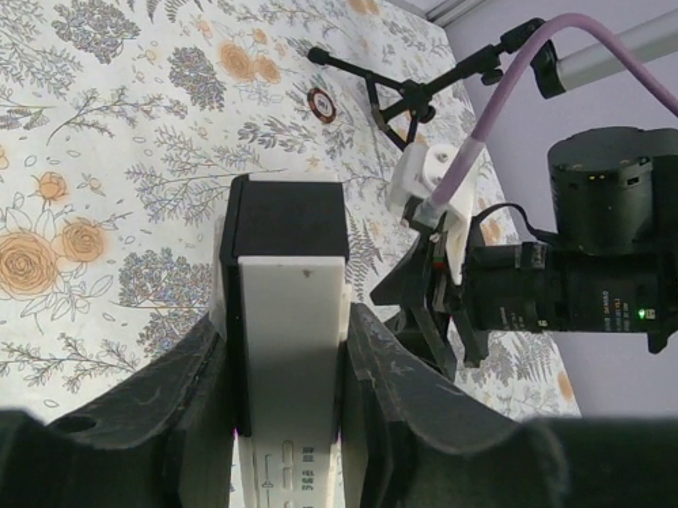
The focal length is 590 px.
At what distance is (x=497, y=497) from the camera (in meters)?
0.042

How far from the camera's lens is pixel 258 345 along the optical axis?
0.110 meters

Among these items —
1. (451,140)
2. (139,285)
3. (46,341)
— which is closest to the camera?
(46,341)

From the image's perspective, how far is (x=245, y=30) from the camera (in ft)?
1.830

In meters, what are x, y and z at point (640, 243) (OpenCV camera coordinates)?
(0.164, -0.006, 0.327)

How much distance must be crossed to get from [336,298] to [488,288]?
11.22 inches

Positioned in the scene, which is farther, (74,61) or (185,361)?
(74,61)

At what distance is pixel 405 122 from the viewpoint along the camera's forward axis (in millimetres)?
724

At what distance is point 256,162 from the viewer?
1.659ft

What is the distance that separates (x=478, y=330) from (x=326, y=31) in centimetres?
43.1

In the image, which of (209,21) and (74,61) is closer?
(74,61)

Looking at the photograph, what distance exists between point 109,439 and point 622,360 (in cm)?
87.6

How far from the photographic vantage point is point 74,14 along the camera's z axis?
1.345ft

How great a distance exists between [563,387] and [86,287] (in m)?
0.686

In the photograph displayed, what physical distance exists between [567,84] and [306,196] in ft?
1.668

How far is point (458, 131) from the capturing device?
859 mm

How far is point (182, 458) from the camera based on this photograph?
6.3 cm

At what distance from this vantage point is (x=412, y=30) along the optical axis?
0.858 metres

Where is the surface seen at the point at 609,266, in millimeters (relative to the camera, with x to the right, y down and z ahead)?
(154, 7, 343)

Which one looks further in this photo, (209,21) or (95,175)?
(209,21)

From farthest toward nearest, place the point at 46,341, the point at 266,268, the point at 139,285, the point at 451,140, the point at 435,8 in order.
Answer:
the point at 435,8 → the point at 451,140 → the point at 139,285 → the point at 46,341 → the point at 266,268

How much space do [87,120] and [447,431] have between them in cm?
38.6

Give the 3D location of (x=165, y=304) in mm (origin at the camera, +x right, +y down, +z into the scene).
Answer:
(-118, 35, 391)
